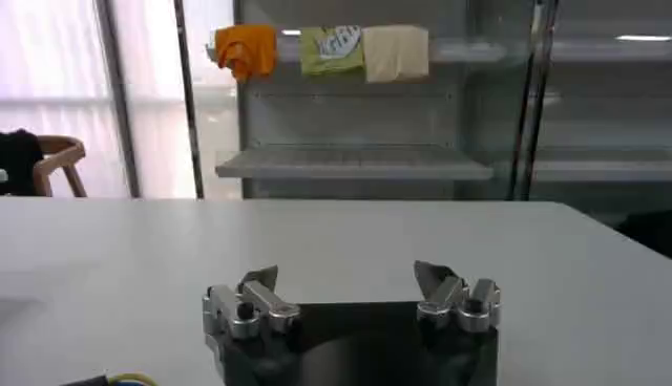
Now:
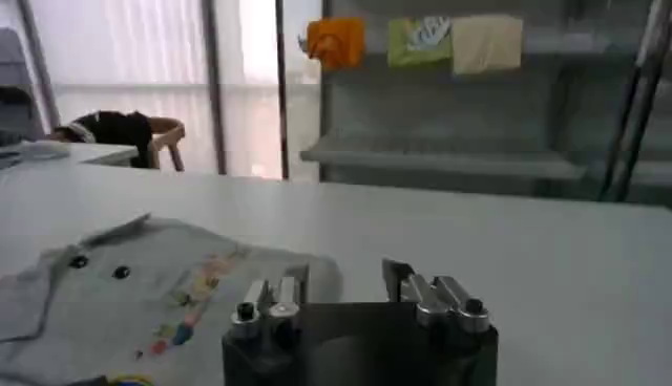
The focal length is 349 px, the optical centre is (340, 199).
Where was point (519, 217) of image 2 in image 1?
[430, 222]
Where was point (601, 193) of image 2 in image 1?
[509, 192]
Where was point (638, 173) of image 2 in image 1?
[537, 171]
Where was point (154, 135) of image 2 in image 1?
[45, 156]
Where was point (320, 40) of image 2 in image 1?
[230, 48]
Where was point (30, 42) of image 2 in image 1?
out of view
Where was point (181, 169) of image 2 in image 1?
[81, 194]
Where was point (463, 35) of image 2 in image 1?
[374, 44]
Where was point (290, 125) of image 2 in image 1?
[201, 139]
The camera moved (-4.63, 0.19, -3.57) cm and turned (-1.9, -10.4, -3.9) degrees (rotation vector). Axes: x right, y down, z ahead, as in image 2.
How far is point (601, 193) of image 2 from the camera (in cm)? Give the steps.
Same point in image 1: (509, 192)
Lens distortion: small
With the camera's turn undone = (509, 192) rotated by (1.9, 10.4, 3.9) degrees = (596, 194)
Shift in x = 596 - 601 = -5 px, too small to triangulate
Estimated depth ≈ 96.2 cm
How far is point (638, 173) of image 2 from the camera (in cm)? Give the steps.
Same point in image 1: (537, 171)
Lens distortion: small
With the camera's turn undone = (537, 171) rotated by (1.9, 10.4, 3.9) degrees = (634, 172)
Shift in x = 634 - 638 = -4 px, too small to triangulate
Estimated depth ≈ 100.2 cm
